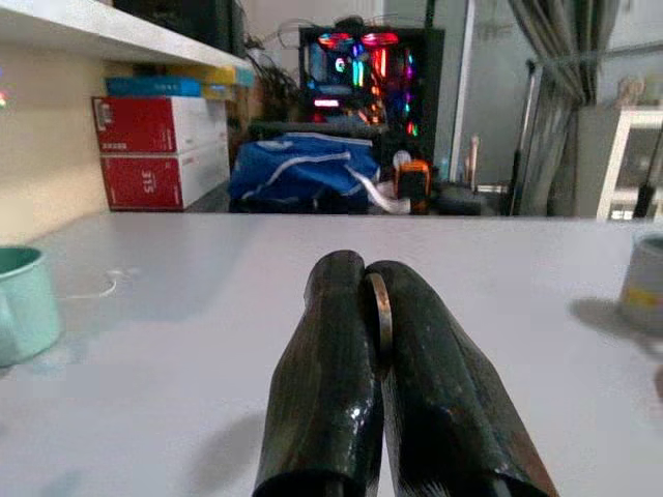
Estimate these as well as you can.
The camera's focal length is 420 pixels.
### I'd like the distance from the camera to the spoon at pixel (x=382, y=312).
2.8 inches

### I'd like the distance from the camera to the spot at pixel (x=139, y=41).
22.6 inches

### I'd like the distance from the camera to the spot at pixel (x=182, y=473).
9.5 inches

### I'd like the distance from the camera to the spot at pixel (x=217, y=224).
28.4 inches

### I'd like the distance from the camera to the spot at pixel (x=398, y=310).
2.9 inches

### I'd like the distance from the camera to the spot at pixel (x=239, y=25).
44.6 inches

